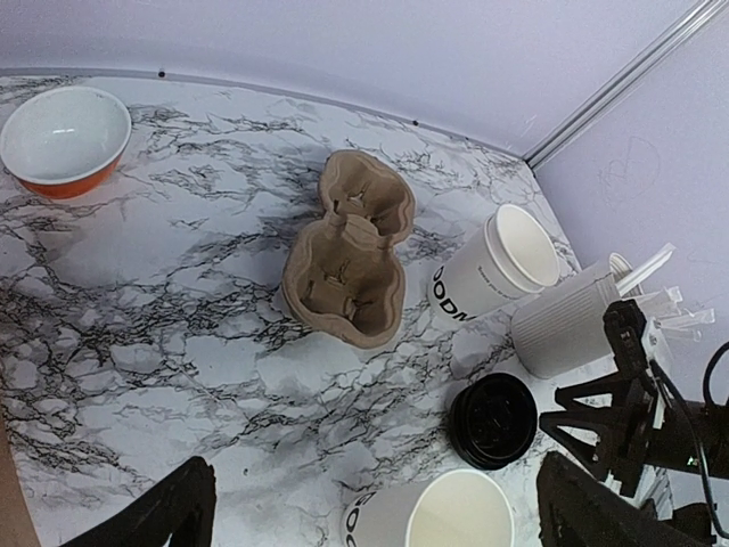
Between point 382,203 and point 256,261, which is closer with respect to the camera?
point 256,261

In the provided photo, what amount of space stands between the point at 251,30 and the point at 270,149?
0.546 ft

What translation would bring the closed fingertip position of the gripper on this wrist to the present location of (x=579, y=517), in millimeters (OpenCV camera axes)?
(46, 1, -25)

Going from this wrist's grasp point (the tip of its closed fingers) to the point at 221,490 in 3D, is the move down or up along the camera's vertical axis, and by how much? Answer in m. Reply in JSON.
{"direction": "down", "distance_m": 0.094}

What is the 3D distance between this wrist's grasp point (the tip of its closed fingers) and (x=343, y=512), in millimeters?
215

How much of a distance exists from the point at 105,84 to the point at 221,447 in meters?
0.40

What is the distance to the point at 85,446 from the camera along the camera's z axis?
195 millimetres

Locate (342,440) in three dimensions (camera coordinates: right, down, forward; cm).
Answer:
(-2.4, 12.9, 29.4)

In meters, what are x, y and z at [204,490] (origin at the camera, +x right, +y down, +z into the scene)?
(-0.046, 0.057, 0.088)

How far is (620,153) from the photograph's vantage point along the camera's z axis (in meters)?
0.65

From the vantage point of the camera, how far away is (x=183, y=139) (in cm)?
35.0

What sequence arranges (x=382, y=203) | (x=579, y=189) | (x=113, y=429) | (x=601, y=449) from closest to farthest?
(x=113, y=429) < (x=601, y=449) < (x=382, y=203) < (x=579, y=189)

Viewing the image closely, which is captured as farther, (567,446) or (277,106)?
(277,106)

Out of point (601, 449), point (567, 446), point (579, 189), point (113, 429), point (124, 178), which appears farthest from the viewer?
point (579, 189)

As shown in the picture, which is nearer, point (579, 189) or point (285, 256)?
point (285, 256)

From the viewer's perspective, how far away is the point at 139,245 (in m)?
0.28

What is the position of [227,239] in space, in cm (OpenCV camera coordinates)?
(-12.9, -3.7, 32.6)

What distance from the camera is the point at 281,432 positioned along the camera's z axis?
0.897ft

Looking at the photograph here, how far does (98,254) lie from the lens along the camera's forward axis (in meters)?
0.26

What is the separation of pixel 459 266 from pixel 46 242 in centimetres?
37.6

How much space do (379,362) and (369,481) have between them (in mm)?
108

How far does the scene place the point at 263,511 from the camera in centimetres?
23.7

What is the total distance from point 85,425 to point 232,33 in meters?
0.44

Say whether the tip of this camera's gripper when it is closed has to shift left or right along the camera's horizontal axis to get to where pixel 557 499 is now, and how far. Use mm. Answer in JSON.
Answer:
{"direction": "right", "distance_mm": 46}

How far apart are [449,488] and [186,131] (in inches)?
15.98

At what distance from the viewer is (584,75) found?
591mm

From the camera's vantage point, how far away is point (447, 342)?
40.1 centimetres
